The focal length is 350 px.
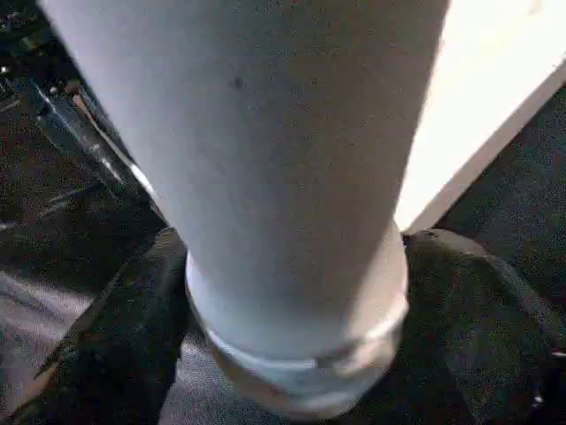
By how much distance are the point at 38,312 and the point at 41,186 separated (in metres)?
0.087

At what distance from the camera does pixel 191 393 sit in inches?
5.59

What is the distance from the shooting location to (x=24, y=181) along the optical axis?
0.701 feet

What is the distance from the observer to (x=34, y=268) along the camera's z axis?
0.178 m

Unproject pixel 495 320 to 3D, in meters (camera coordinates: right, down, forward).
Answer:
(0.040, 0.020, 0.065)

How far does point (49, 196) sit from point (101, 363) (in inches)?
7.50

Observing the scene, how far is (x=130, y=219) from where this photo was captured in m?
0.194

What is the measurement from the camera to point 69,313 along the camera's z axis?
0.533ft

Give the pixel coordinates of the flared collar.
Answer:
(297, 355)

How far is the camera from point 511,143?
17.3cm

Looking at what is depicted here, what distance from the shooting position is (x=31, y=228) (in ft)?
0.637

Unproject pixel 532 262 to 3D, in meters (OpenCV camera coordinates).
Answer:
(0.110, 0.021, 0.153)

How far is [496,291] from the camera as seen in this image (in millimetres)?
68
